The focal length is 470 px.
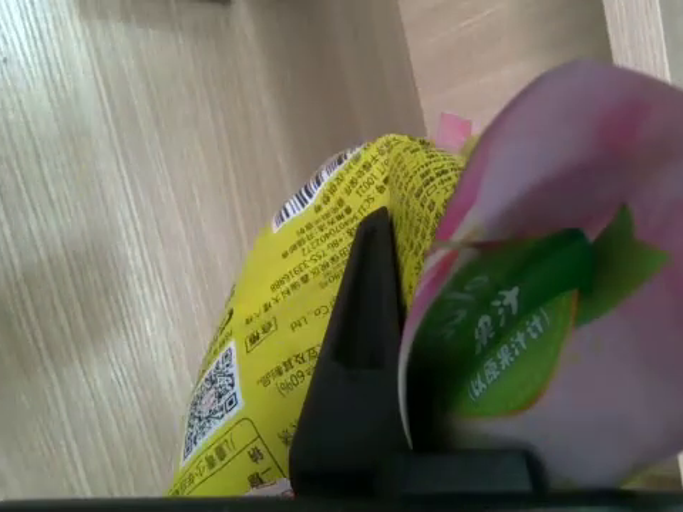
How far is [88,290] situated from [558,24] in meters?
0.394

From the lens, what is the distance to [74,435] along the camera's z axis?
25.4 cm

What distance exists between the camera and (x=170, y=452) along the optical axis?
0.949 ft

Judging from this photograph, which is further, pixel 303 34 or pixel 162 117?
pixel 303 34

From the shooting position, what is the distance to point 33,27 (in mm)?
250

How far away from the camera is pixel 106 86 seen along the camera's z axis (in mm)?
274

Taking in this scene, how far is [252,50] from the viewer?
0.350 meters

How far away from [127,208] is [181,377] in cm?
10.9

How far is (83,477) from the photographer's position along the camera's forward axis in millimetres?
257

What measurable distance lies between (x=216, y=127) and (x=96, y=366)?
0.553 ft

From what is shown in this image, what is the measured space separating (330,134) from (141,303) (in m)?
0.211

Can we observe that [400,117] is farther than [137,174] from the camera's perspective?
Yes

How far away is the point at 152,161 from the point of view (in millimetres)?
290

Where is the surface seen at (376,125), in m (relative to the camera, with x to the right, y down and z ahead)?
(0.034, -0.126, 0.448)

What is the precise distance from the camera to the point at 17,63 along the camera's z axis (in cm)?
24.4

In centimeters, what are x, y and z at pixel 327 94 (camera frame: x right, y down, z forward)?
(-1.1, -14.0, 40.4)

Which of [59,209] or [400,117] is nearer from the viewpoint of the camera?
[59,209]

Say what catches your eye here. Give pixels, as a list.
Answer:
- snack bag (310,270)
